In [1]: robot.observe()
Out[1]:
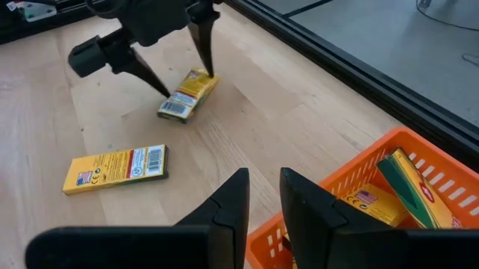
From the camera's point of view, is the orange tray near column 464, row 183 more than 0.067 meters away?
yes
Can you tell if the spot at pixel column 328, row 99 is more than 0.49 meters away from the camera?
no
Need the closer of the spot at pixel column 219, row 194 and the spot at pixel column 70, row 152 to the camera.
the spot at pixel column 219, row 194
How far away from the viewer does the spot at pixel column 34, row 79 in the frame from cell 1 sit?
0.353 meters
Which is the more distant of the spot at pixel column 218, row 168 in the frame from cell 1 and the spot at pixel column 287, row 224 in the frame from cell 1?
the spot at pixel column 218, row 168 in the frame from cell 1
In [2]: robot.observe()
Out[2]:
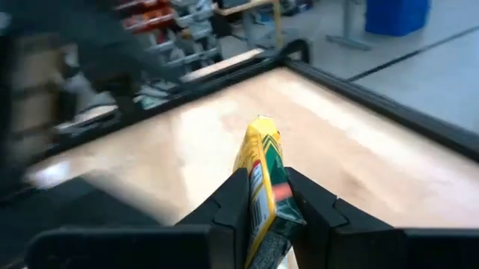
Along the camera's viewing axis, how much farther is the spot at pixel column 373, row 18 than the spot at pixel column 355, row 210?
2.738 meters
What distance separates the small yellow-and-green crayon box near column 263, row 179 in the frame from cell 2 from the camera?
0.089 meters
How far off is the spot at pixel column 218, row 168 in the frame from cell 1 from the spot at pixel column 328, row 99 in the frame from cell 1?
0.155 meters
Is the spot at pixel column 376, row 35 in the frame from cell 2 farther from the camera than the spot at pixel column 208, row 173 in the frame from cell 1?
yes
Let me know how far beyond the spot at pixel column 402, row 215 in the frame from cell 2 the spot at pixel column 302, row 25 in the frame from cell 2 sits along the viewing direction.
3.351 meters
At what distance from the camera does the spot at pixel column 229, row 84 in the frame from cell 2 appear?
0.564 meters
